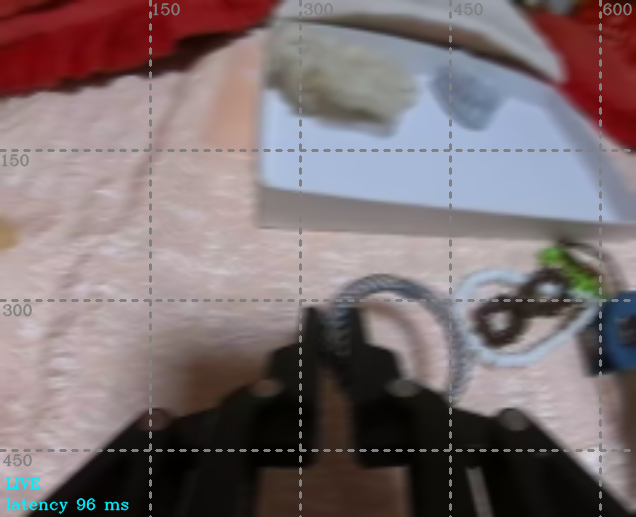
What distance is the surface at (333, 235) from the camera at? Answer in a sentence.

From the lens, the surface at (333, 235) is about 18.9 centimeters away.

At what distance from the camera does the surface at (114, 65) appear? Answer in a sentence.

From where the picture was taken, the surface at (114, 65) is about 21.7 centimeters away.

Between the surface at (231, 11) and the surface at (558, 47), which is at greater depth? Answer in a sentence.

Checking the surface at (231, 11) against the surface at (558, 47), the farther from the camera turns out to be the surface at (558, 47).

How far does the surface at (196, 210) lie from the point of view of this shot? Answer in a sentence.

In camera coordinates, the surface at (196, 210) has a depth of 17.9 centimeters.

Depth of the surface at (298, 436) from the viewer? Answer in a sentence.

The surface at (298, 436) appears at a camera distance of 6.8 centimeters.

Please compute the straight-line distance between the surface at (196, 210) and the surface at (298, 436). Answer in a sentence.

The 3D distance between the surface at (196, 210) and the surface at (298, 436) comes to 14.0 centimeters.

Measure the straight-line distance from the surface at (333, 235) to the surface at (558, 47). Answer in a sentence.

The vector from the surface at (333, 235) to the surface at (558, 47) has a length of 51.6 centimeters.

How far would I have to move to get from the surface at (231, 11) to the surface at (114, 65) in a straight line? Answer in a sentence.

Going straight from the surface at (231, 11) to the surface at (114, 65) covers 10.9 centimeters.

